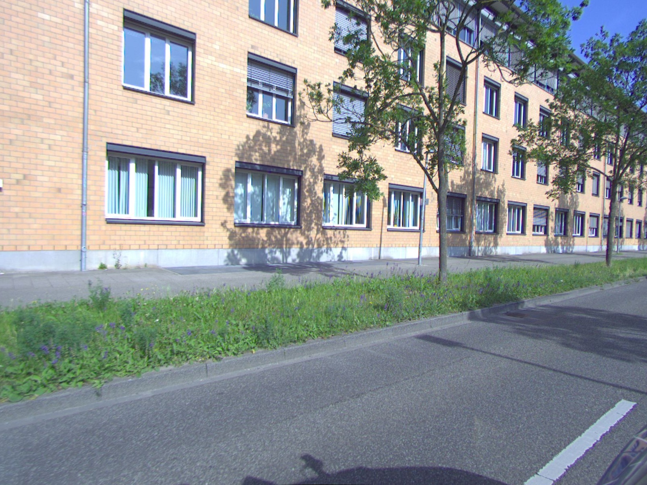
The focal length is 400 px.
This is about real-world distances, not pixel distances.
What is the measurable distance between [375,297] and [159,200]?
7.63 metres

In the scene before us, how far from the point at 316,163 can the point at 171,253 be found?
6.23 metres

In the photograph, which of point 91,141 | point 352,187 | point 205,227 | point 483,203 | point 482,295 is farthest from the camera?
point 483,203

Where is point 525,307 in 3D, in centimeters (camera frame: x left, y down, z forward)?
(-441, 137, 878)

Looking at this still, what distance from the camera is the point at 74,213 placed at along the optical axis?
10.2 metres

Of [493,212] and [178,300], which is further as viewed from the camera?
[493,212]

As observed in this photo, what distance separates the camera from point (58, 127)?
992cm

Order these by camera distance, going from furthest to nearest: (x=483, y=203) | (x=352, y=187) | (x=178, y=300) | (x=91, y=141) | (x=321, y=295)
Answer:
(x=483, y=203) → (x=91, y=141) → (x=352, y=187) → (x=321, y=295) → (x=178, y=300)

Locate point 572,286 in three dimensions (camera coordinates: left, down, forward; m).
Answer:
(-6.91, 1.17, 11.12)

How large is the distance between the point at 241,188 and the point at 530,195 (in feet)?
69.0

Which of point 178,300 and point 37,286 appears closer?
point 178,300

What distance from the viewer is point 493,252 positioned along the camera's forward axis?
2389cm

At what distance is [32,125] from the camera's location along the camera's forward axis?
962cm

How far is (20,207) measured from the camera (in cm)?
954

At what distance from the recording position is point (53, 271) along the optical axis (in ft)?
32.6

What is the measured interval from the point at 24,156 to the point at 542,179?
3049 centimetres

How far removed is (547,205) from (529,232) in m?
3.35

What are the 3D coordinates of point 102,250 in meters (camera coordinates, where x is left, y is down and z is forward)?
(5.88, 0.21, 10.69)

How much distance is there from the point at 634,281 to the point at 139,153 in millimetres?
16702

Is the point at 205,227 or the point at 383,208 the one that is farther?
the point at 383,208

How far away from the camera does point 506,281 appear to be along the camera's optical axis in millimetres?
9887

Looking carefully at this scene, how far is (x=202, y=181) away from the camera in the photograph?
12637 millimetres

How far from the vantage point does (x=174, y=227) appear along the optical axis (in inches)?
467
